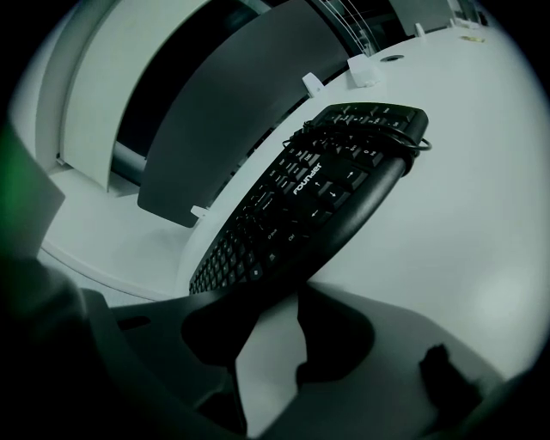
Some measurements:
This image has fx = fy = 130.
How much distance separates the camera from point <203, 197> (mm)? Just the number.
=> 409
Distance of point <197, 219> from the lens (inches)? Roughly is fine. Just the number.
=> 18
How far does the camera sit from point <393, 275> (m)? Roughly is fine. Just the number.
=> 0.06
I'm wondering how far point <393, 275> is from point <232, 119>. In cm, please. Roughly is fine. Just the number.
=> 41
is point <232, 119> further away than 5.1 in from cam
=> yes
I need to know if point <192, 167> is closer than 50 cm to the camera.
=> yes
